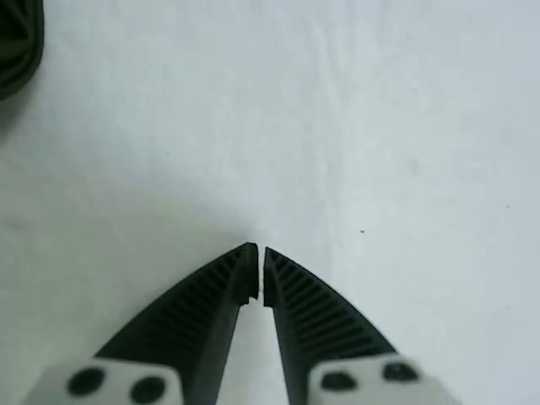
Let me check the distance from point (139,175) to point (342,88). In cm, please. Round it. Answer in JSON. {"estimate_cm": 7}
Depth check: is point (167,379) in front of point (478,32) from the camera's point of view? Answer in JSON. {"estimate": true}
Find the depth of point (191,364). In cm, please. Round it. Answer in JSON. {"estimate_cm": 8}
what depth is point (342,88) at
In cm, please. Round it. Answer in JSON. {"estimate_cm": 13}
How far into the scene is point (139,175), counting from the camera (cm)? Round it. Answer in JSON. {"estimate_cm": 12}
What's the camera's distance to point (330,170) (cm)? Round it. Answer in JSON. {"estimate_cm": 13}
Depth to point (477,140), please. In cm, please. Round it. Answer in JSON. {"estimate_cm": 14}
